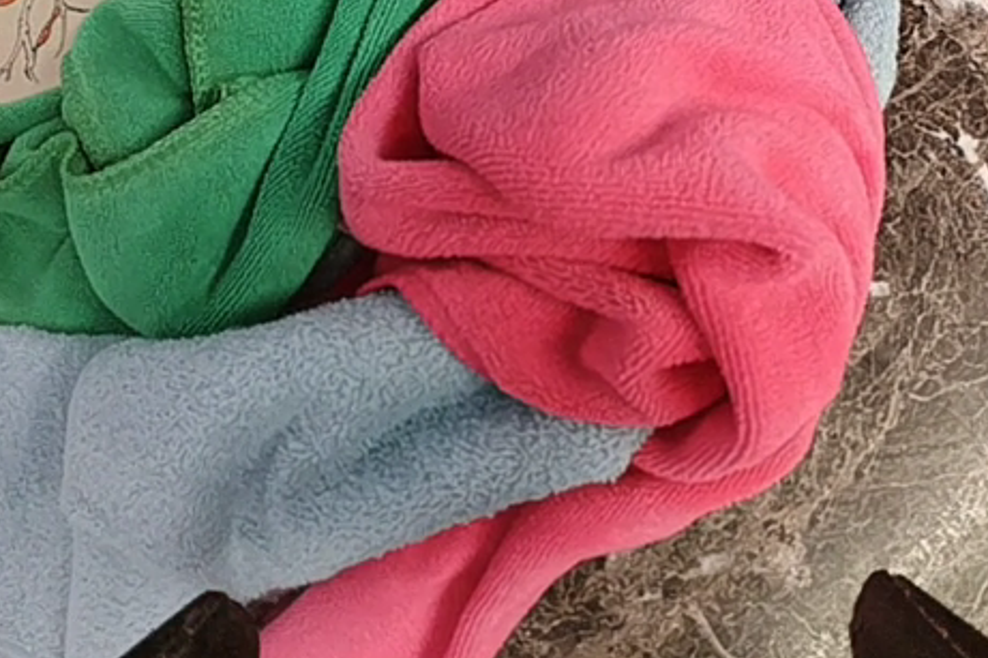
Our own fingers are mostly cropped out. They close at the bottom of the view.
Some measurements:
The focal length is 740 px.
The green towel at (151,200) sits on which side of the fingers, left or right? Left
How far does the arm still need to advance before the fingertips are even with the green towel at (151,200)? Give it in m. Approximately 0.095 metres
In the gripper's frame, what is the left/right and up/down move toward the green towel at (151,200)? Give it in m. 0.101 metres to the left, 0.029 metres up
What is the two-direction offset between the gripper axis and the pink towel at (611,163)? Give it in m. 0.010 metres to the right, 0.049 metres up
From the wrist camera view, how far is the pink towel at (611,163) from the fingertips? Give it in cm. Approximately 7.6 centimetres
